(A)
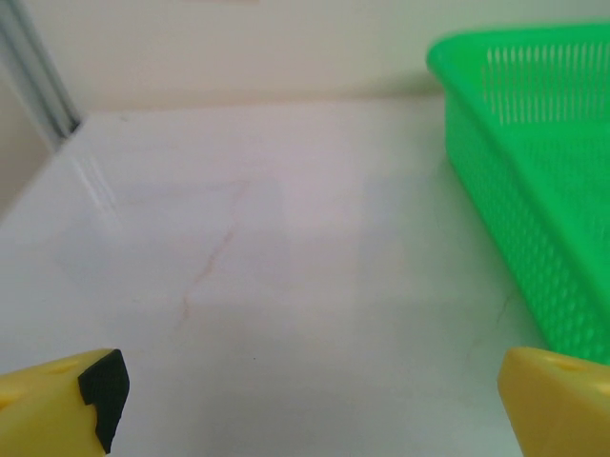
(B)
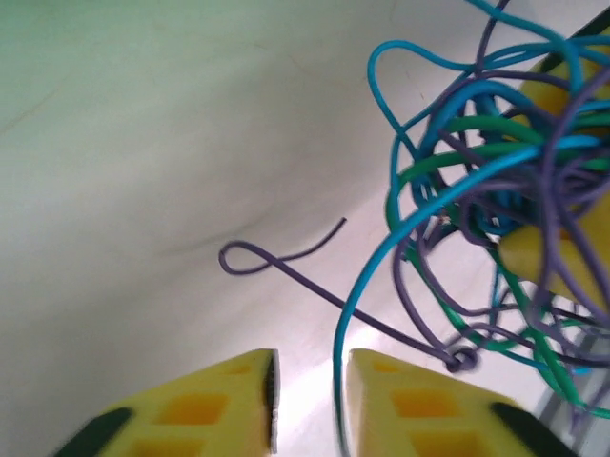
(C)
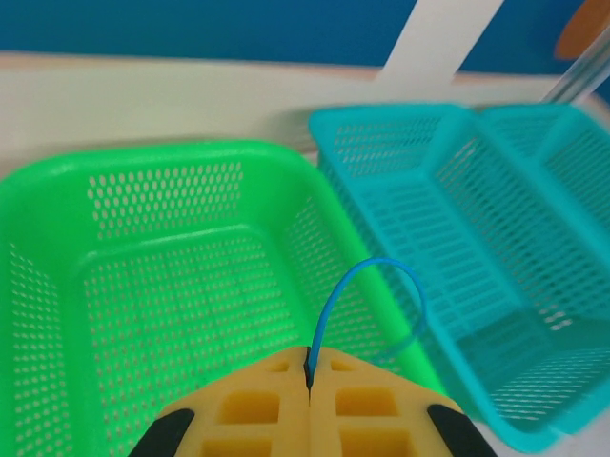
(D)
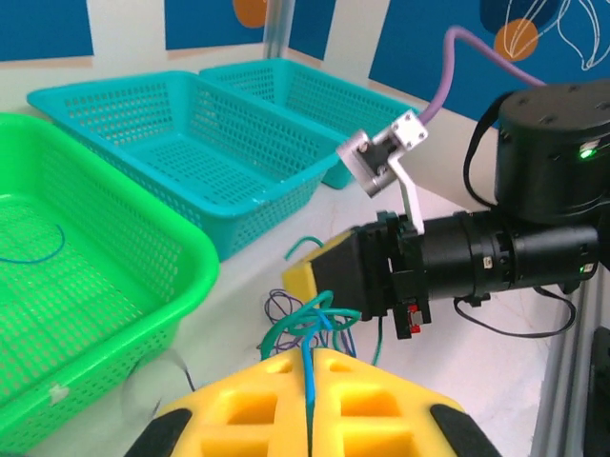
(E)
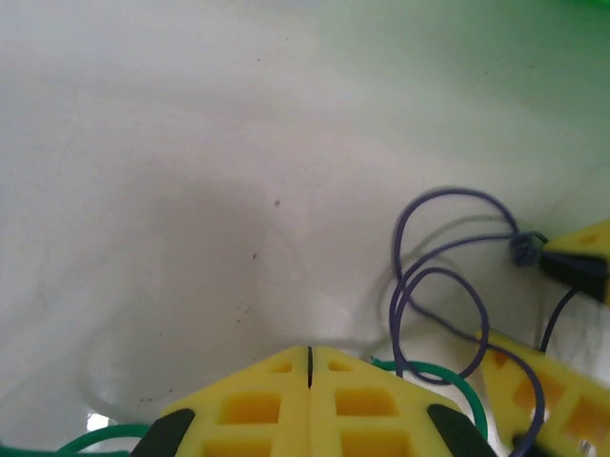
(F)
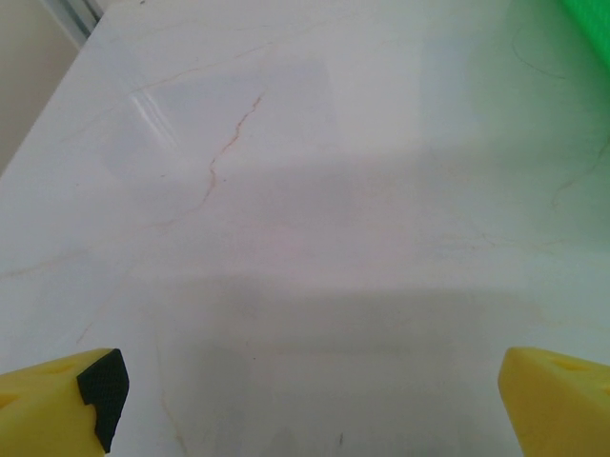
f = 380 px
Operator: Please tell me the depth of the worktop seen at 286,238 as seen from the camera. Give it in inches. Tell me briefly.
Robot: Roughly 7.5 inches from the viewpoint.
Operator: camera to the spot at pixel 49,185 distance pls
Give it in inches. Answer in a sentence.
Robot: I'd say 10.4 inches.
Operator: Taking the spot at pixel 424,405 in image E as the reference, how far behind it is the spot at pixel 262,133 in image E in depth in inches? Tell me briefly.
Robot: About 1.6 inches.
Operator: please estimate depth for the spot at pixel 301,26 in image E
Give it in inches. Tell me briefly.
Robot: About 4.2 inches.
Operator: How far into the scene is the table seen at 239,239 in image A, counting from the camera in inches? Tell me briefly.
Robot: Maybe 11.6 inches.
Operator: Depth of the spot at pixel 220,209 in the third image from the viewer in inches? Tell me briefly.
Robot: Close to 15.1 inches.
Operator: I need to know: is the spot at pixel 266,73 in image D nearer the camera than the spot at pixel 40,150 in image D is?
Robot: Nope
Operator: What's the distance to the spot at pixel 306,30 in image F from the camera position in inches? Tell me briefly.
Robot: Estimated at 11.7 inches.
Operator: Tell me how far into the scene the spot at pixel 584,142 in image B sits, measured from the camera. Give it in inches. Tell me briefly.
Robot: Depth: 3.2 inches.
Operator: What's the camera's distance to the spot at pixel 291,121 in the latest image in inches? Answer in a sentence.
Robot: The depth is 9.5 inches.
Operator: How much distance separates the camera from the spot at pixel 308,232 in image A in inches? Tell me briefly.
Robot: Maybe 11.7 inches.
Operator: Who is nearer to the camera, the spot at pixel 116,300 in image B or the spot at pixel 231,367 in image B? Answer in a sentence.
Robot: The spot at pixel 231,367 in image B is closer.
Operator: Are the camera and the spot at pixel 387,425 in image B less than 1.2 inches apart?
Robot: Nope
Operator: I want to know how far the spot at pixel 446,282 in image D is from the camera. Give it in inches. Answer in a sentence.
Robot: It's roughly 9.4 inches from the lens.
